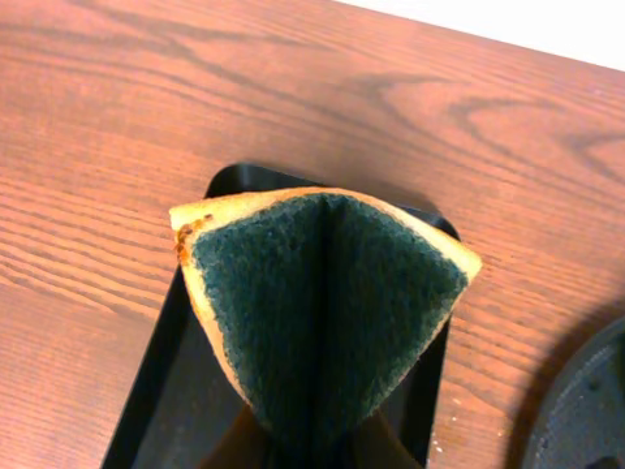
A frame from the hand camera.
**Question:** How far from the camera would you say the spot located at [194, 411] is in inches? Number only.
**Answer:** 11.4

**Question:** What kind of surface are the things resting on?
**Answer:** They are on a reddish-brown surface with a wood grain pattern.

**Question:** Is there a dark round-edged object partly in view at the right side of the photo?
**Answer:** Yes, part of a dark object with a curved edge is visible at the lower right.

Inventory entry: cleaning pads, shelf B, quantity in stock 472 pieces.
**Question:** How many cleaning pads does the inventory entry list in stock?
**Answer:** The entry lists 472 pieces in stock.

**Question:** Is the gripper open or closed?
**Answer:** The gripper looks closed on the item it is holding, which is pinched at the bottom.

